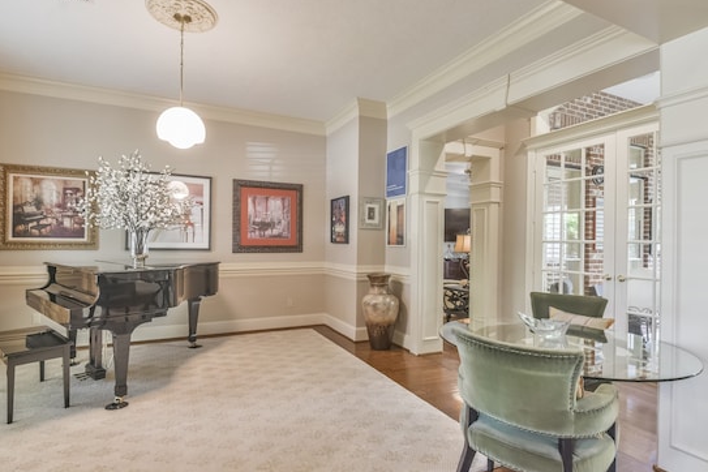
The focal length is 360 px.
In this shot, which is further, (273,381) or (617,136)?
(617,136)

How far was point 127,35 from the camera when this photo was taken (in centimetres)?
295

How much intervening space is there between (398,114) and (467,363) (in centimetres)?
348

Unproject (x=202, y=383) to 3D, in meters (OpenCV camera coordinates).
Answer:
(-1.32, 1.29, 3.00)

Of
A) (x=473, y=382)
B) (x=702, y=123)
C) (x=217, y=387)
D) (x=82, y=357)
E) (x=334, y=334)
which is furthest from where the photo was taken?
(x=334, y=334)

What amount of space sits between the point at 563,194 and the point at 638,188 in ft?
2.17

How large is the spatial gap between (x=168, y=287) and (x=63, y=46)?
242cm

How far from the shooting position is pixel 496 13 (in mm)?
2737

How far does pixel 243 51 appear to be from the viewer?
3.24 metres

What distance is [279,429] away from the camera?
2.30 meters

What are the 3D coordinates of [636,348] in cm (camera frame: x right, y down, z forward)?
(151, 61, 200)

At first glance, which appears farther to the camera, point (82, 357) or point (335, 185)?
point (335, 185)

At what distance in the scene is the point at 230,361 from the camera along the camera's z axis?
357 cm

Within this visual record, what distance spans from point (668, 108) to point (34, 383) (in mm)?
4840

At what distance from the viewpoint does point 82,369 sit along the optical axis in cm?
321

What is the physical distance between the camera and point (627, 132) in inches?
145

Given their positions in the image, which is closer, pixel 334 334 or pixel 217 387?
pixel 217 387

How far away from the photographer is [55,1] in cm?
252

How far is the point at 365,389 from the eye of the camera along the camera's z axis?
3017 millimetres

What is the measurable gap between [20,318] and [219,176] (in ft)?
8.79

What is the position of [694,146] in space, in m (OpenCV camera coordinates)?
(1.73, -0.45, 1.97)

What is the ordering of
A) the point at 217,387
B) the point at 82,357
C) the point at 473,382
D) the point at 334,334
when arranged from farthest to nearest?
the point at 334,334
the point at 82,357
the point at 217,387
the point at 473,382

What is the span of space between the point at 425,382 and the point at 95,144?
4.41 meters
